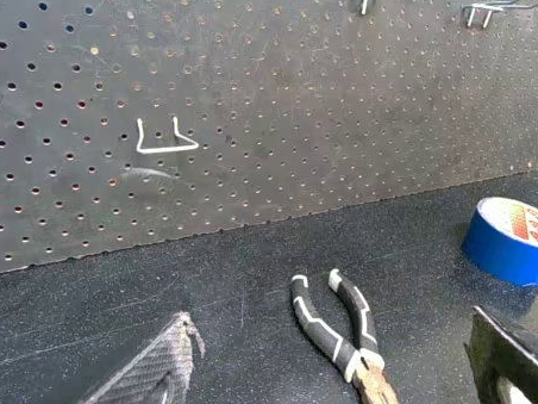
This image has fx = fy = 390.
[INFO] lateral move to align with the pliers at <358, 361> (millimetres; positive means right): 18
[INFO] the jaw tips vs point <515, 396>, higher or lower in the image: higher
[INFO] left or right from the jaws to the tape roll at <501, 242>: right
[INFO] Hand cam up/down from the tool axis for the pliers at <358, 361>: down
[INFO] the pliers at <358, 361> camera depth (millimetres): 249
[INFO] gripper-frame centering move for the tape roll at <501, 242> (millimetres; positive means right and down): (136, 104)
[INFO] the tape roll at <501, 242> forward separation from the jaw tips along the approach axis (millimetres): 201
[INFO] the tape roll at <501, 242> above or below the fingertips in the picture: above
